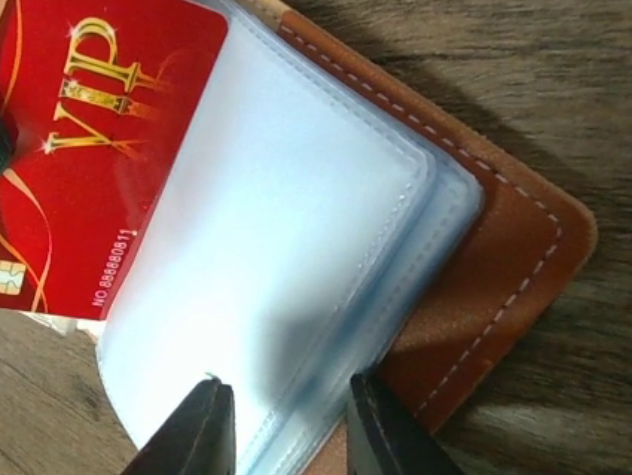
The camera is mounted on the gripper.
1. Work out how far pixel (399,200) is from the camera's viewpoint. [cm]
8.1 centimetres.
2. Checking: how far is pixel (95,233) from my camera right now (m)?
0.122 metres.
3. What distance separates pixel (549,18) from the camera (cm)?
7.4 centimetres.
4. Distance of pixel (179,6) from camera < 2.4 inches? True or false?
False.
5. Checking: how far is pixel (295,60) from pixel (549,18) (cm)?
3.8 centimetres.
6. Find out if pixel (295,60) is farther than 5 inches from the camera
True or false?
False.
